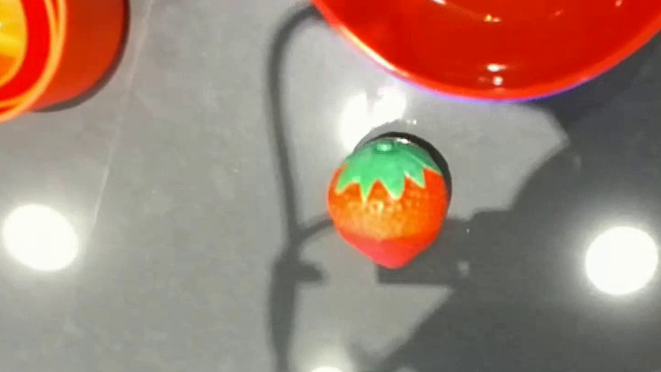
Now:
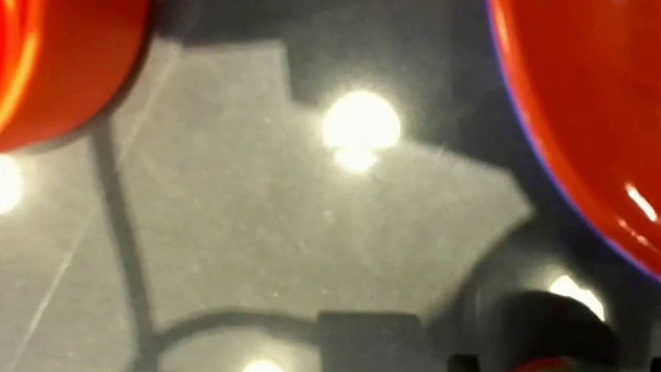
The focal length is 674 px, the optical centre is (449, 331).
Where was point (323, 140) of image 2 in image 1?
[242, 59]
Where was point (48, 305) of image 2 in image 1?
[100, 206]
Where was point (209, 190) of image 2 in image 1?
[181, 108]
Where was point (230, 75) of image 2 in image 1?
[178, 31]
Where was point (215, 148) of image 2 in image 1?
[179, 79]
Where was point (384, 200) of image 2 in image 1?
[287, 92]
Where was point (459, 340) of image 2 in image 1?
hidden
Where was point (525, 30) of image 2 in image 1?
out of view
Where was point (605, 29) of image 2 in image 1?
out of view
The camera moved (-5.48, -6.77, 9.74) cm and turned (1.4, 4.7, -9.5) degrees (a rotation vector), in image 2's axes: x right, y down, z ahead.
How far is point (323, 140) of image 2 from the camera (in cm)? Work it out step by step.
Match in image 1: (242, 59)
Lens distortion: small
Without the rotation = (242, 59) rotated by (-1.4, -4.7, 9.5) degrees = (230, 36)
Parallax in y = 36 - 140 = -104 px
Pixels from centre = 36 - 331 = -295 px
Depth = (focal length * move down - pixels from centre * move ahead) / parallax = (674 * (-6.77) - (-295) * 9.74) / (-104) = (-4562.98 - (-2873.3)) / (-104) = -1689.68 / (-104) = 16.2 cm
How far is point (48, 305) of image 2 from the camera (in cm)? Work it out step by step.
Match in image 1: (100, 206)
Lens distortion: small
Without the rotation = (100, 206) rotated by (-1.4, -4.7, 9.5) degrees = (55, 155)
Parallax in y = 155 - 305 = -150 px
Pixels from centre = 155 - 331 = -176 px
Depth = (focal length * move down - pixels from centre * move ahead) / parallax = (674 * (-6.77) - (-176) * 9.74) / (-150) = (-4562.98 - (-1714.24)) / (-150) = -2848.74 / (-150) = 19.0 cm
